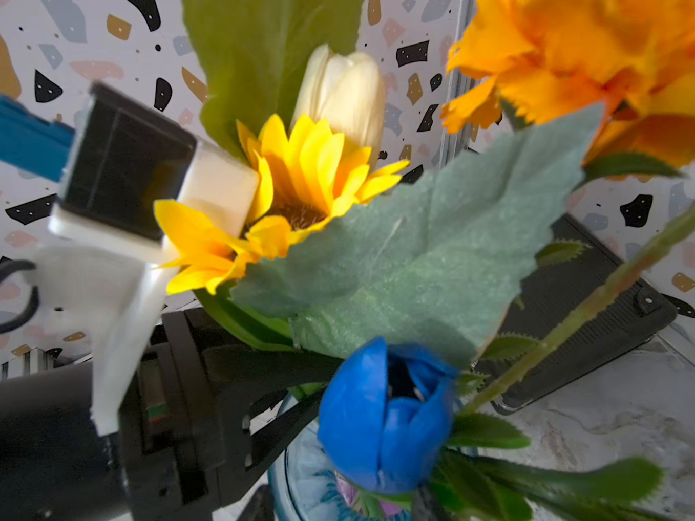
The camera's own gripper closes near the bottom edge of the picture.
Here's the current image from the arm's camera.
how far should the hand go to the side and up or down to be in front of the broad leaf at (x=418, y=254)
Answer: right: 1.8 cm, then up: 5.9 cm
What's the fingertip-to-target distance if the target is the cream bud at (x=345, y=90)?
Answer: about 11.5 cm
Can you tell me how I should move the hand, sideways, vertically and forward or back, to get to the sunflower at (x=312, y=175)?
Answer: left: 1.1 cm, then up: 7.4 cm, then forward: 5.0 cm
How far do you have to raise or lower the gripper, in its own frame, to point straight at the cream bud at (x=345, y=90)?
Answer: up: 9.6 cm
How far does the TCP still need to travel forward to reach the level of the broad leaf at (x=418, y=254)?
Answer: about 2.1 cm
